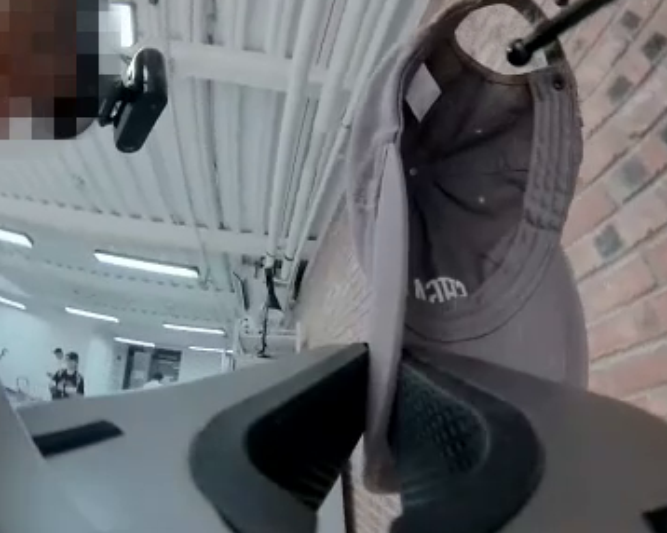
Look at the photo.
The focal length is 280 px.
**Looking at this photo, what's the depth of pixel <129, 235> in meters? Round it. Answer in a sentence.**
I'd say 2.8 meters.

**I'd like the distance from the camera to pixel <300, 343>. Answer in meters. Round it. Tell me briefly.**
Maybe 2.9 meters.

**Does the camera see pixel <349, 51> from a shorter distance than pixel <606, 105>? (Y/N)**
N

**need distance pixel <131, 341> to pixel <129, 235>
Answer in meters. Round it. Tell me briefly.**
Approximately 3.5 meters.

